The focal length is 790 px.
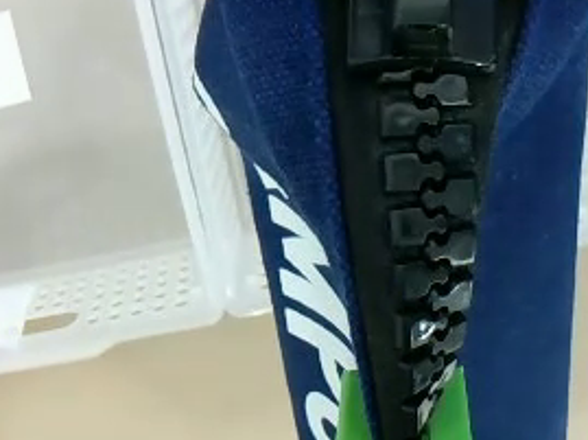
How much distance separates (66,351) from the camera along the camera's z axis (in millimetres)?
397

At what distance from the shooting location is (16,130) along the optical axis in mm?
424

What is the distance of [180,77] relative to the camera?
1.178 feet

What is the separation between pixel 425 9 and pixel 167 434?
17.71 inches

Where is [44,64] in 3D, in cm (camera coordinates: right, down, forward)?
(-13.7, -8.2, 41.1)

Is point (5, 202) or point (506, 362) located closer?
point (506, 362)

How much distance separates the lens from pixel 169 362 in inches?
19.16

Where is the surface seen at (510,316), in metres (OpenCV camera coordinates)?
(0.038, 0.017, 0.137)

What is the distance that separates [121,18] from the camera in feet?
1.330

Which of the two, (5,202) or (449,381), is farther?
(5,202)

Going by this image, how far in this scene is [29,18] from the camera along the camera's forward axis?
401 millimetres

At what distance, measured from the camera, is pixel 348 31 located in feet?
0.350

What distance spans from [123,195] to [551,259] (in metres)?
0.339

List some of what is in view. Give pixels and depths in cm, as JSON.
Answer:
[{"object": "pouch", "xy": [536, 93], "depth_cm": 11.2}]

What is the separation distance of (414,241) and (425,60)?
25 millimetres

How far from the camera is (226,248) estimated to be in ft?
1.301

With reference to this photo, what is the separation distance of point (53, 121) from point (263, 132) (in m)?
0.340

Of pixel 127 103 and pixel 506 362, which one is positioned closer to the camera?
pixel 506 362
